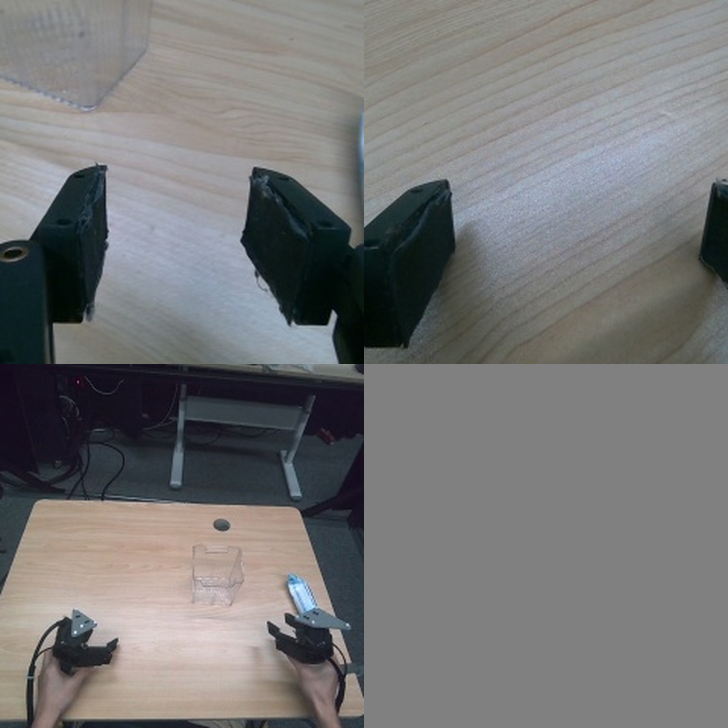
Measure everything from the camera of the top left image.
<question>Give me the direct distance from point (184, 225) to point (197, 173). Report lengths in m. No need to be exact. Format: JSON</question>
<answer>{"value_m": 0.03}</answer>
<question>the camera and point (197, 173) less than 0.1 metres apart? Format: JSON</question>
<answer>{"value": false}</answer>
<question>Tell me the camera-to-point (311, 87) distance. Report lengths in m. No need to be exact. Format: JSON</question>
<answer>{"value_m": 0.24}</answer>
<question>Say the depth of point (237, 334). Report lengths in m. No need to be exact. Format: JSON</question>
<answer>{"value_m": 0.14}</answer>
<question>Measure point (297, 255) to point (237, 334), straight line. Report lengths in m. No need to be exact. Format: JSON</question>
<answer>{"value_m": 0.08}</answer>
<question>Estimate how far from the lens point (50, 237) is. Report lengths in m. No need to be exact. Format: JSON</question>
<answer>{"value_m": 0.07}</answer>
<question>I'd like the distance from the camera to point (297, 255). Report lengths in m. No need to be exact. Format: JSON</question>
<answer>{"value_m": 0.08}</answer>
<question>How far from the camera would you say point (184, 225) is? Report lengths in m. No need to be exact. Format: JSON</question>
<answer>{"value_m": 0.17}</answer>
